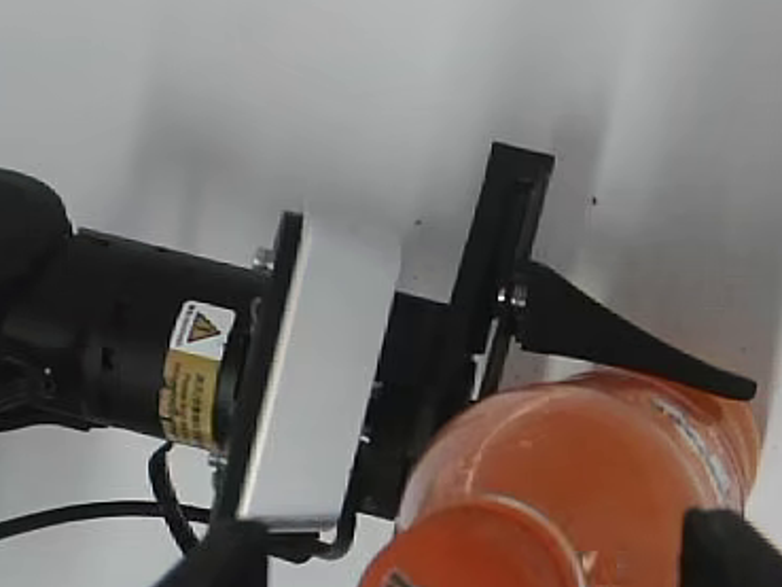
How wide should I open the fingers to get around the label at (187, 403) in cm? Roughly is fine.
2
How long do you think the label at (187, 403) is in cm? Roughly is fine.
5
Find the depth of the label at (187, 403). Measure in cm. Roughly is fine.
35
